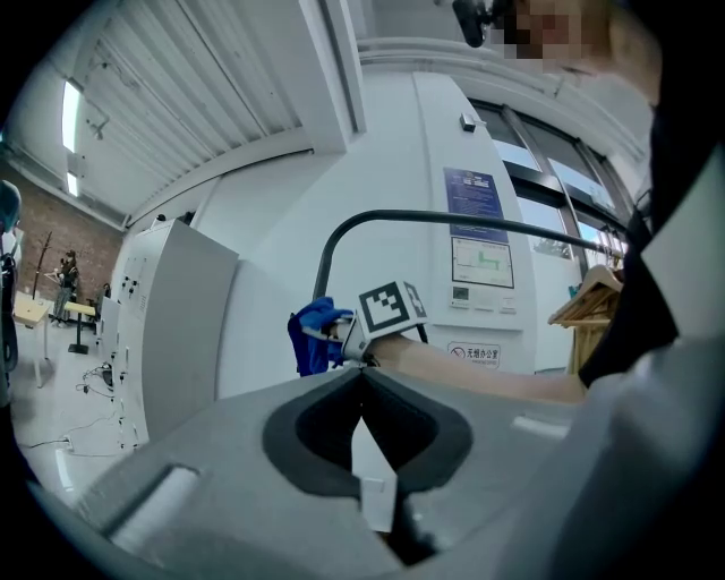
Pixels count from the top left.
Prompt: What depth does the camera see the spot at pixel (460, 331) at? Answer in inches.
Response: Approximately 25.6 inches.

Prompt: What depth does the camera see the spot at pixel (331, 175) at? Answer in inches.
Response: Approximately 37.4 inches.

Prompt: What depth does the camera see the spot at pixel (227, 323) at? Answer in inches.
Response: Approximately 31.8 inches.

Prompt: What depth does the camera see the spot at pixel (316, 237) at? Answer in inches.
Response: Approximately 33.2 inches.

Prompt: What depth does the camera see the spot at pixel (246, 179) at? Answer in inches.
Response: Approximately 44.0 inches.

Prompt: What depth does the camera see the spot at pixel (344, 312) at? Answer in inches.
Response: Approximately 9.5 inches.

